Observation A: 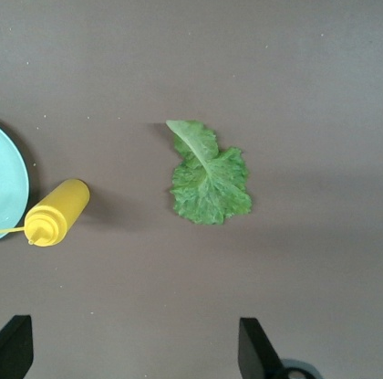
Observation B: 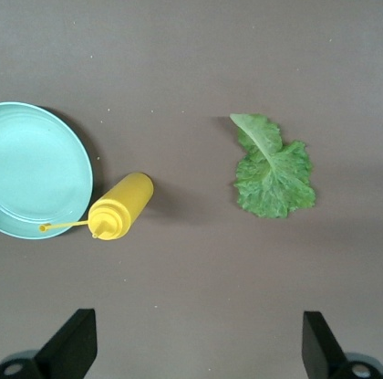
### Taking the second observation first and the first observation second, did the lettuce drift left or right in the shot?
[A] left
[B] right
[A]

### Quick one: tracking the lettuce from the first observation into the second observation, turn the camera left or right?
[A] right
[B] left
[A]

